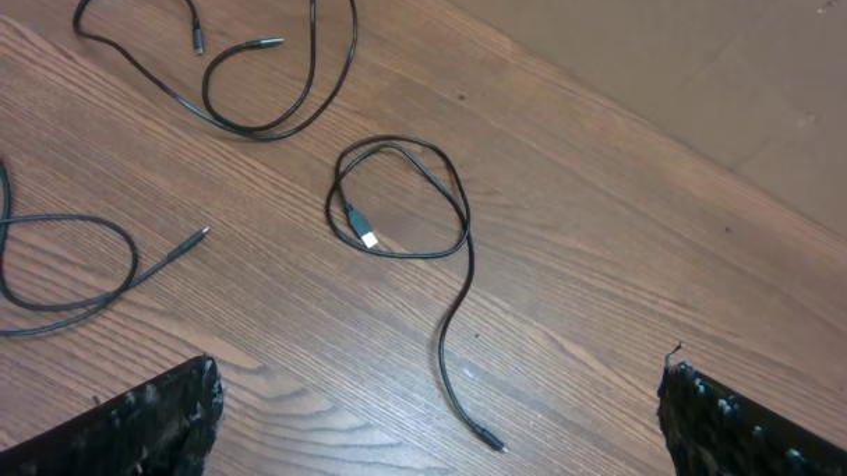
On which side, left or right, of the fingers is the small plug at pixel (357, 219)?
Left
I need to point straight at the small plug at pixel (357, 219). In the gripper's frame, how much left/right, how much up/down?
Left: 9 centimeters, down: 12 centimeters
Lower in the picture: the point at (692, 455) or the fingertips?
The point at (692, 455)
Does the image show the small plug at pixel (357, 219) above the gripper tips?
Yes
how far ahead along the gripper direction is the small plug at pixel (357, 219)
34 centimeters
